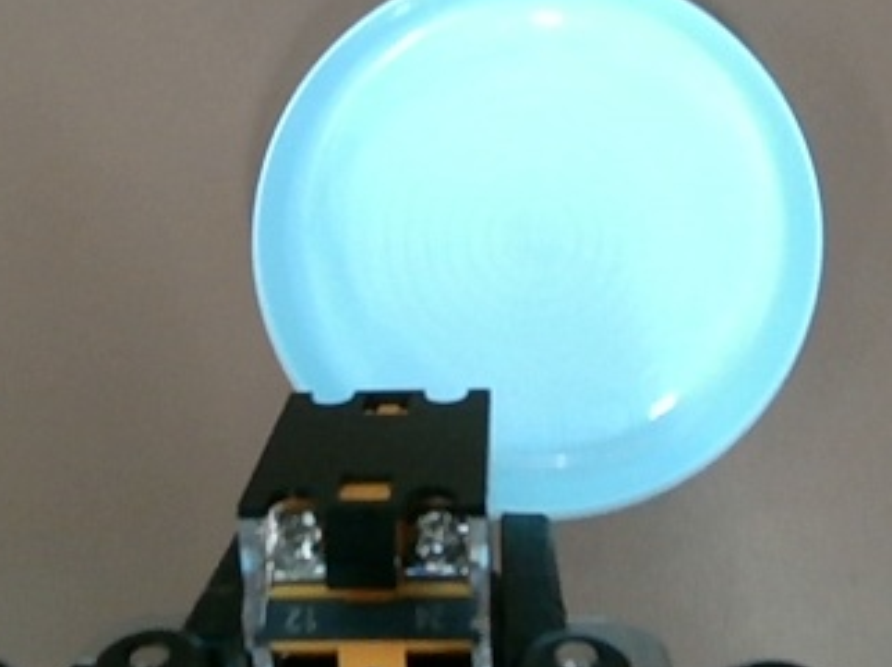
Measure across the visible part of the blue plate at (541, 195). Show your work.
Physical size ≈ 18.6 cm
Edge pixels: (305, 77), (785, 376)
Size in the image = sqrt((785 - 305)^2 + (376 - 77)^2) = 566 px
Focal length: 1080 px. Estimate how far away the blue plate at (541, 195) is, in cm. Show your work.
Distance from the camera = focal length * physical size / size in the image = 1080 * 18.6 / 566 = 35.5 cm
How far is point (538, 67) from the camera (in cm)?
35.8
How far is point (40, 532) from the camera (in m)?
0.397
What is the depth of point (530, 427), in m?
0.375
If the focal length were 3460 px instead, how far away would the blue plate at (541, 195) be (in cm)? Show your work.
Distance from the camera = focal length * physical size / size in the image = 3460 * 18.6 / 566 = 113.7 cm
